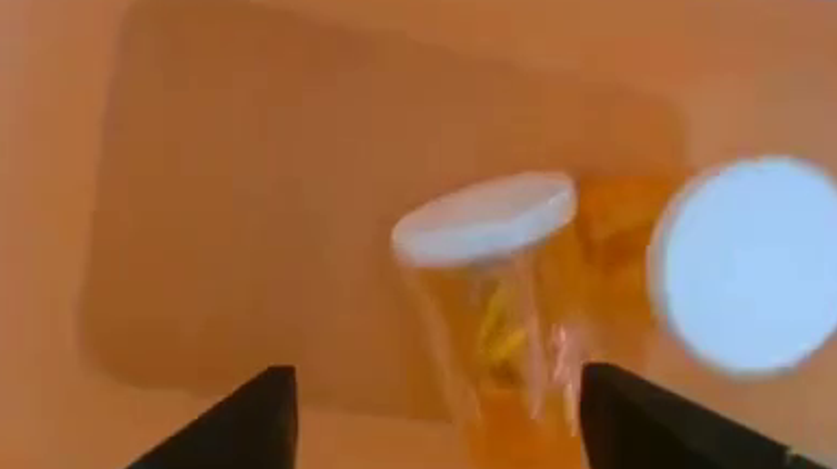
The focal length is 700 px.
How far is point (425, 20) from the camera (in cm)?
19.0
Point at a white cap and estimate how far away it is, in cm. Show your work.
Position in the image: (755, 244)
Endpoints: (754, 159), (754, 374)
Size in the image = 374 - 159 = 215 px
Real size: about 4.1 cm
Distance from the camera = focal length * real size / size in the image = 700 * 4.1 / 215 = 13.3 cm
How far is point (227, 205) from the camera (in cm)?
18.9
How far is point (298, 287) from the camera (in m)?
0.195
